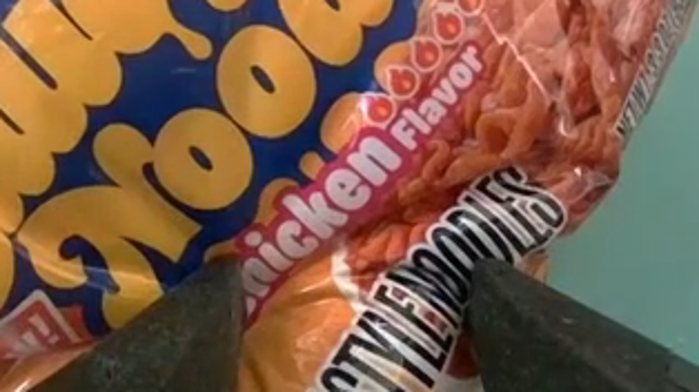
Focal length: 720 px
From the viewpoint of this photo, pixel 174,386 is 71 millimeters away.
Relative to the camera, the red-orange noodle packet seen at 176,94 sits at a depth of 99 millimeters.
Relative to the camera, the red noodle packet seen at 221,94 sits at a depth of 100 millimeters.
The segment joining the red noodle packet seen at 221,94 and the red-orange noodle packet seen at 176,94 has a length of 6 millimeters.
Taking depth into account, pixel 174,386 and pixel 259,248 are 35 millimeters apart.
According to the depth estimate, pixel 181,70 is 98 millimeters from the camera.
